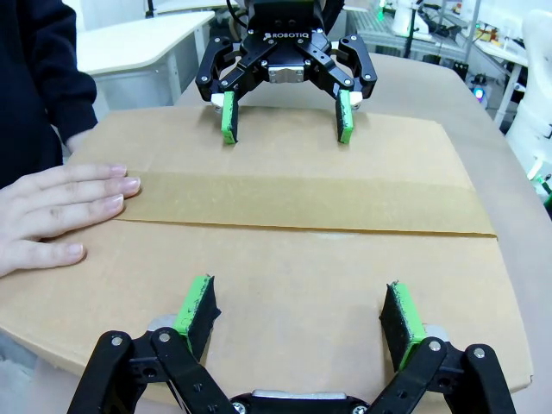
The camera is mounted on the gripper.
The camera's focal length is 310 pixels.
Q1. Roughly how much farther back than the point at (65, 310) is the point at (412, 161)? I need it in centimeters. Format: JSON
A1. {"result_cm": 8.6}

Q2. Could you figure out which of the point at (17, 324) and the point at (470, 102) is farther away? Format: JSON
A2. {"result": "point at (470, 102)"}

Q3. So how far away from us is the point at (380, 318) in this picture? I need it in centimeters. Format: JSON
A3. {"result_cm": 13.6}

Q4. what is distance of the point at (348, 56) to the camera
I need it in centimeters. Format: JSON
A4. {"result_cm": 26.4}

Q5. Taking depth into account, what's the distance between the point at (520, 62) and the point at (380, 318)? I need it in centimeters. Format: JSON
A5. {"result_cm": 168.0}

